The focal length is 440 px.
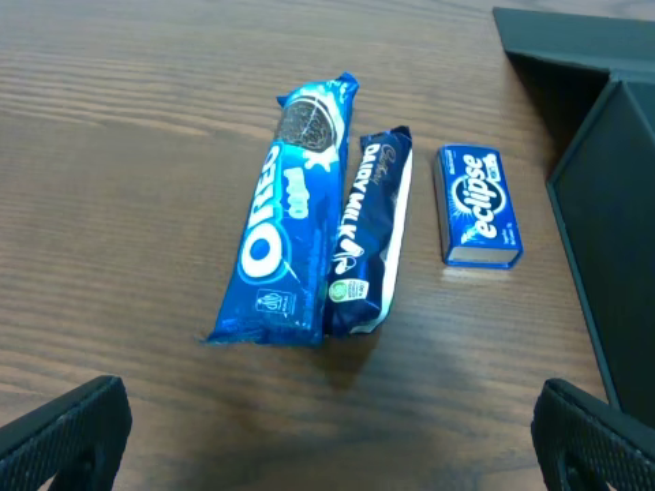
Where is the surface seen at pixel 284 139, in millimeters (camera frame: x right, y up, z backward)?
(-24, 59, -246)

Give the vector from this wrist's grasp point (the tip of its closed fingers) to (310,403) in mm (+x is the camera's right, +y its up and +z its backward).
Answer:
(-7, -38, -106)

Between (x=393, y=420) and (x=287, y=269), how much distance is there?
8.3 centimetres

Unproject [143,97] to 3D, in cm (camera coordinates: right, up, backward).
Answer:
(-13.5, 10.9, -32.6)

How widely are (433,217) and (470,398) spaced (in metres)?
0.109

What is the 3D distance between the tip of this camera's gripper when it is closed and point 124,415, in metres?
0.044

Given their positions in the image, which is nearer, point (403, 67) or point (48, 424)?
point (48, 424)

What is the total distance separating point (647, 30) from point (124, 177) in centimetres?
48.4

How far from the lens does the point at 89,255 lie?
24.2cm

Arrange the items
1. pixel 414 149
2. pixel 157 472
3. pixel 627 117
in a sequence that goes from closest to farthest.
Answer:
pixel 157 472
pixel 627 117
pixel 414 149

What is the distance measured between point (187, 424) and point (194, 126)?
0.201 meters

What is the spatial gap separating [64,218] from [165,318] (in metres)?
0.095

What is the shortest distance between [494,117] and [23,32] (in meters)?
0.393

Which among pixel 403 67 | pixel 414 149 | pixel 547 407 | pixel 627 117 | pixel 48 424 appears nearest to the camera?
pixel 48 424

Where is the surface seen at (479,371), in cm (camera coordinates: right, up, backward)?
(7.3, -6.1, -21.3)

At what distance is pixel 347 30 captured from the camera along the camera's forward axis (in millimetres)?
394

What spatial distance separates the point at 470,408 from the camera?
0.664ft

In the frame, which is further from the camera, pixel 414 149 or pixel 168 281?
pixel 414 149

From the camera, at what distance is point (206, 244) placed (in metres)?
0.250

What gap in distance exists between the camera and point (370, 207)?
0.239 m

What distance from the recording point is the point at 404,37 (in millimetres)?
392

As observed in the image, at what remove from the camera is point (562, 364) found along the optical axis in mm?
217

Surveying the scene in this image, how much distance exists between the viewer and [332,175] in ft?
0.784

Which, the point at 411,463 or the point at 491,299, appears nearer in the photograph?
the point at 411,463

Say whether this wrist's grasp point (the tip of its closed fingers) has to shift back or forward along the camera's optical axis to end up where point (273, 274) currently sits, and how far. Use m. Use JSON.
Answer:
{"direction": "forward", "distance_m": 0.100}

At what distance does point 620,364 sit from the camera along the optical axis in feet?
0.674

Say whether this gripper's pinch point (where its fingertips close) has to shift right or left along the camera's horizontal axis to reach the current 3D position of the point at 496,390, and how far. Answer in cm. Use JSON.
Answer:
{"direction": "right", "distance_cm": 8.0}
